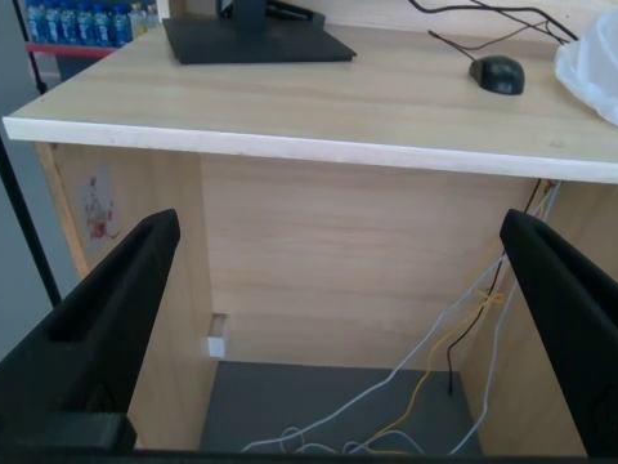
Question: Which direction, left or right in the image, do you nudge the mouse to move it farther from the bottle at (102, 21)?
Answer: right

Question: If a depth cutoff kept only the closer of the mouse and the bottle at (102, 21), would the mouse be kept?
Answer: yes

Question: Taking min over x of the image's centre point and the mouse, which would be picked, the object or the centre?
Answer: the centre

Question: A robot reported the mouse as the more distant object compared with the bottle at (102, 21). Was that report accurate?
Answer: no

